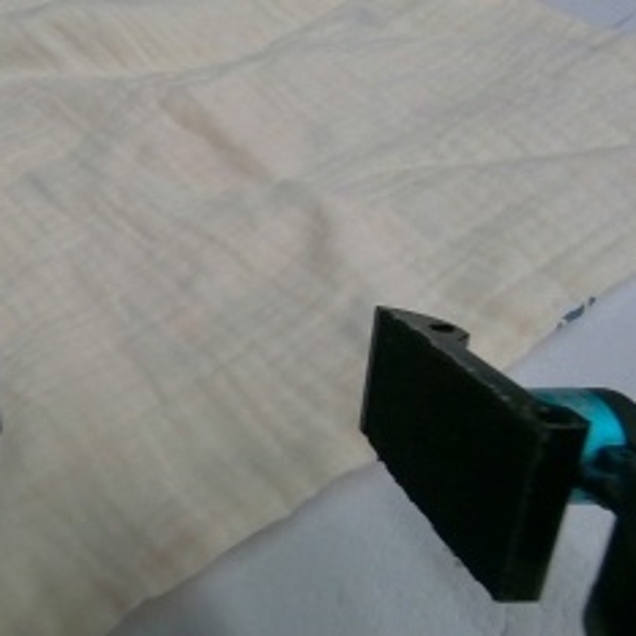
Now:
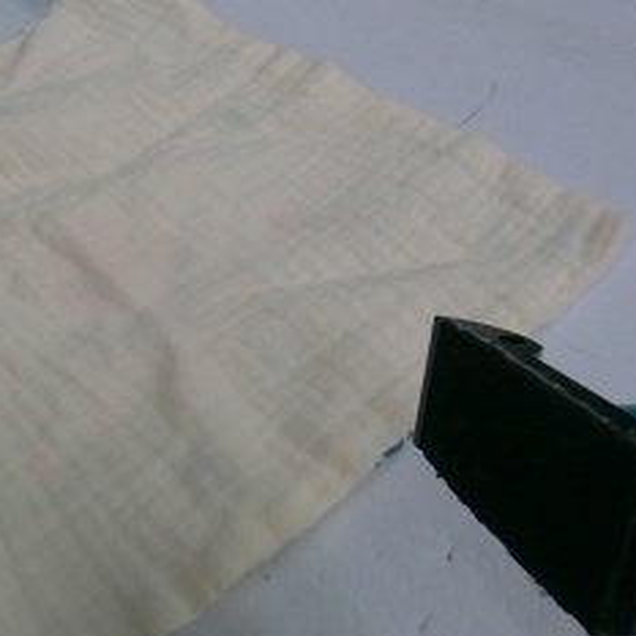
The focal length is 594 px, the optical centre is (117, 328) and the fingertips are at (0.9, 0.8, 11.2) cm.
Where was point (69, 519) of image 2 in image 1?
[222, 366]
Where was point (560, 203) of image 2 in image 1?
out of view
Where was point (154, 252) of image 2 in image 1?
[290, 132]
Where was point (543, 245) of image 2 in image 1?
out of view
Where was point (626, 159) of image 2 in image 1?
out of view
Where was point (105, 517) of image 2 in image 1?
[262, 364]
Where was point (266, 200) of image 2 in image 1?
[406, 90]
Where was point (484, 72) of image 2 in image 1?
out of view
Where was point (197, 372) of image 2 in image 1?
[352, 234]
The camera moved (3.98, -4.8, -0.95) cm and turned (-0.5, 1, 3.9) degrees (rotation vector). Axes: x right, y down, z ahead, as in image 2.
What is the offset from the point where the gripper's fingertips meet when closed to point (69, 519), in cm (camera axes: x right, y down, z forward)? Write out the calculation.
In image 1: (222, 366)
Lens distortion: small
Corrected for the turn = (222, 366) rotated by (0.5, -1, -3.9) degrees = (213, 354)
Shift in y = 354 - 519 = -165 px
Pixels from centre = 354 - 328 = 26 px
Depth = (focal length * move down - pixels from centre * move ahead) / shift = (594 * (-4.8) - 26 * (-0.95)) / (-165) = (-2851.2 - (-24.7)) / (-165) = -2826.5 / (-165) = 17.1 cm
Right of the camera = (x - centre x) * depth / focal length = (69 - 117) * 17.1 / 594 = -1.4 cm
Down from the camera = (y - centre y) * depth / focal length = (519 - 328) * 17.1 / 594 = 5.5 cm
From the fingertips = (right, down, depth) - fingertips = (-1.4, 5.5, 17.1) - (0.9, 0.8, 11.2) = (-2.3, 4.7, 5.9) cm
Would the fingertips close on that exact spot? no
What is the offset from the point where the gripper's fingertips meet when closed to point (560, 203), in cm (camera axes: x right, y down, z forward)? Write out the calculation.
In image 1: out of view, so can't triangulate
Estimated depth: about 20.8 cm
Right of the camera: about 15.7 cm
Down from the camera: about -4.4 cm
From the fingertips = (right, down, depth) - fingertips = (15.7, -4.4, 20.8) - (0.9, 0.8, 11.2) = (14.8, -5.2, 9.6) cm
Would the fingertips close on that exact spot? no
